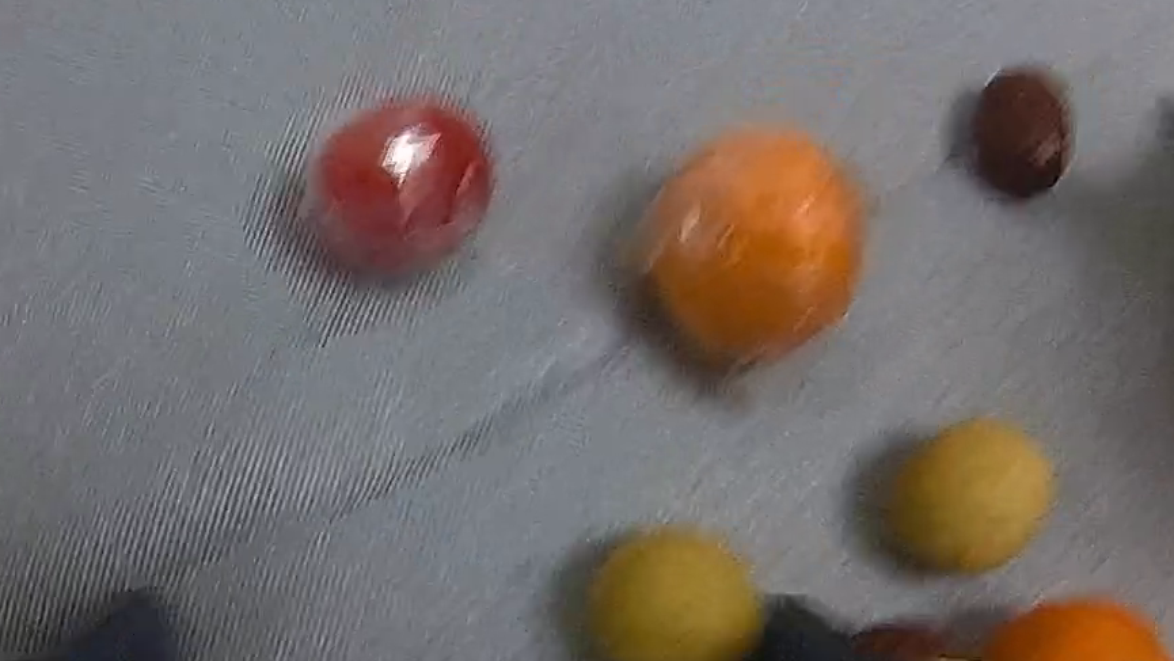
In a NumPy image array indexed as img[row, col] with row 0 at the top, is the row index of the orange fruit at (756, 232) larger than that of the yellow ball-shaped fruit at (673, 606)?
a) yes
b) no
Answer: b) no
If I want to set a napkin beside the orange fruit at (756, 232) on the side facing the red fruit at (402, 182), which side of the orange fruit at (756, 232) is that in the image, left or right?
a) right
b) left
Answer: b) left
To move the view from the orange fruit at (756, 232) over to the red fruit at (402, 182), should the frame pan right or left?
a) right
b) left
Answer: b) left
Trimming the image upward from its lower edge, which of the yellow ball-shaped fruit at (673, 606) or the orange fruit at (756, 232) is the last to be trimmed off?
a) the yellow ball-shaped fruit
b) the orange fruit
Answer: b) the orange fruit
